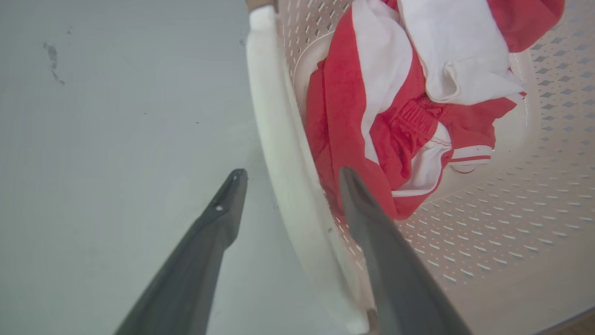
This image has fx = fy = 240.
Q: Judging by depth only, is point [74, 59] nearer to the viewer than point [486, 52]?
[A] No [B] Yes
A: [A]
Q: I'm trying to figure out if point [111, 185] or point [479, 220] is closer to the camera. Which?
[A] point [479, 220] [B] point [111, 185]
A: [A]
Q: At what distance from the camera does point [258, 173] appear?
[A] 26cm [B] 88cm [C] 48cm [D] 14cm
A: [A]
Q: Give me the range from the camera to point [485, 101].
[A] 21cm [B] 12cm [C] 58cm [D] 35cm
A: [A]
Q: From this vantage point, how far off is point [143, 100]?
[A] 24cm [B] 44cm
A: [A]
